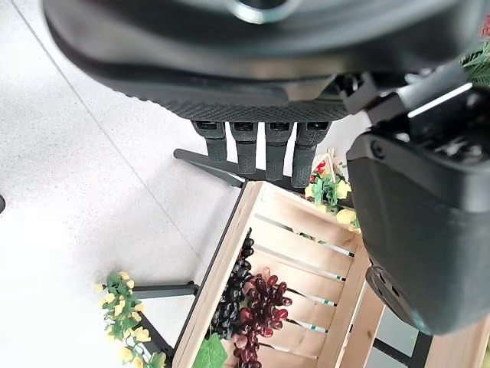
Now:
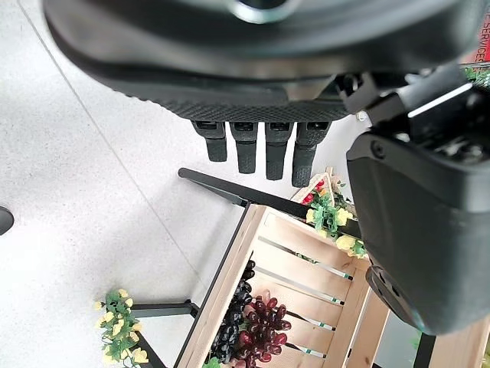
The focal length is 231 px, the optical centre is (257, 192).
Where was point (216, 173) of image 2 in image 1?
hidden
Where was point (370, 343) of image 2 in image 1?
[371, 318]
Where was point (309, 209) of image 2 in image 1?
[308, 183]
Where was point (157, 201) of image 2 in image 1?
[153, 183]
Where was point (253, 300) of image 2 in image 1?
[253, 278]
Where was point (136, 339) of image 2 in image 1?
[138, 319]
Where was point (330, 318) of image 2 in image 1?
[331, 294]
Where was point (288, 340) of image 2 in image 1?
[289, 316]
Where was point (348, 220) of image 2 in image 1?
[349, 193]
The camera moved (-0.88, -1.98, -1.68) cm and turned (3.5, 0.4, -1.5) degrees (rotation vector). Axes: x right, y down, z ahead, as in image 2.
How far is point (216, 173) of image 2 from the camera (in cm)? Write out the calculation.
Match in image 1: hidden, so can't triangulate
Depth ≈ 82.7 cm
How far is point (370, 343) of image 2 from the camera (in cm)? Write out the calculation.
Match in image 1: (371, 318)
Lens distortion: small
Without the rotation = (371, 318) rotated by (-3.5, -0.4, 1.5) degrees = (370, 340)
Parallax in y = 340 - 343 = -3 px, too small to triangulate
Depth ≈ 52.3 cm
